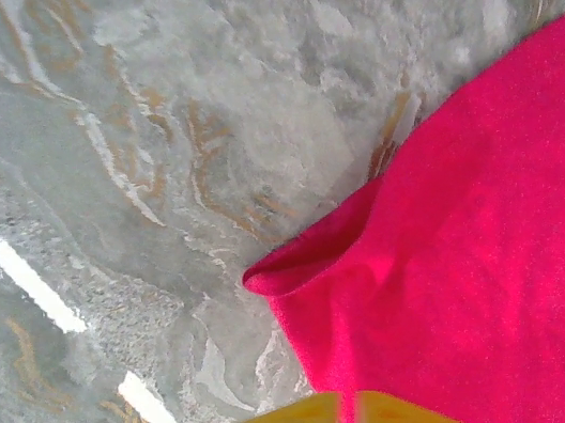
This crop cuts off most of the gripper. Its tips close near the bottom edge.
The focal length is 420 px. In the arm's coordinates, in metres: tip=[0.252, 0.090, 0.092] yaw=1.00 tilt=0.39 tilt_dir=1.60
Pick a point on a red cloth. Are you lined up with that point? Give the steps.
Red cloth: pixel (492, 285)
Going straight down, the gripper lands at: (285, 308)
Error right in the image: about 0.099 m
Error up in the image: about -0.002 m
Image right, in the arm's axes = (cos(yaw), sin(yaw)) = (cos(1.00), sin(1.00)) = (0.540, 0.841)
Image up, in the arm's axes = (-sin(yaw), cos(yaw)) = (-0.841, 0.540)
Move = error right * image right + error up * image up = 0.099 * (0.540, 0.841) + (-0.002) * (-0.841, 0.540) = (0.055, 0.082) m
Goal = tip + move = (0.252, 0.090) + (0.055, 0.082) = (0.307, 0.172) m
Distance to move = sqrt(0.055^2 + 0.082^2) = 0.099 m
Lined up (within 0.02 m)? 0.099 >= 0.02, so no
